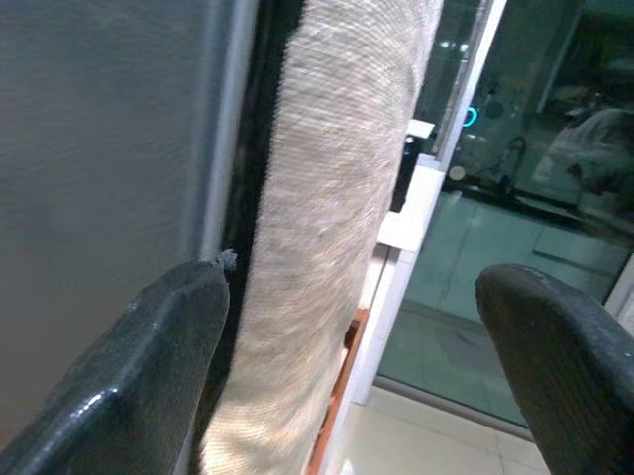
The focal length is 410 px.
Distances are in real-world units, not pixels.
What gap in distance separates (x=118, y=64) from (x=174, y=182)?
0.039 m

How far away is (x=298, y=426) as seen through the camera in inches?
7.26

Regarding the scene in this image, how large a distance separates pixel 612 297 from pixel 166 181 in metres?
1.274

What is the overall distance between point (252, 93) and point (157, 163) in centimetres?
4.2

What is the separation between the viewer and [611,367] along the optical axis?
59 millimetres

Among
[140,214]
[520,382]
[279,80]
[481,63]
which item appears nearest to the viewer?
[520,382]

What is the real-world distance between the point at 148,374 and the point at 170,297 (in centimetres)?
1.6

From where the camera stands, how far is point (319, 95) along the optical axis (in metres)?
0.110

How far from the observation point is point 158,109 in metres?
0.128

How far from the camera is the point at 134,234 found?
14.5 cm

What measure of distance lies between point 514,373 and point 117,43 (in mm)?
138

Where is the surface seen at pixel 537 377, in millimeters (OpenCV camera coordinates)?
(40, 26, 76)

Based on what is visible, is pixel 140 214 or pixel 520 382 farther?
pixel 140 214

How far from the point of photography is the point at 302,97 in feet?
0.359

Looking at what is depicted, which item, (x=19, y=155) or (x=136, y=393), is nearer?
(x=136, y=393)

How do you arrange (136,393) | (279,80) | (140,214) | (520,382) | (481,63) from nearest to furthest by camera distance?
(136,393), (520,382), (279,80), (140,214), (481,63)

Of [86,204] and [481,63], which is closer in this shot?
[86,204]

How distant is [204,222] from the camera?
0.450ft

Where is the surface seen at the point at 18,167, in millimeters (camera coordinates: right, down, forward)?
(-109, -25, 145)

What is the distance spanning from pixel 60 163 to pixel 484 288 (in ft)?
0.467

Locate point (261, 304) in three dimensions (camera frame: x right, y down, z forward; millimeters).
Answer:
(-21, 23, 139)

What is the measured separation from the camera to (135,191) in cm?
13.9

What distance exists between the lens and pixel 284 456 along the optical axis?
0.178 metres
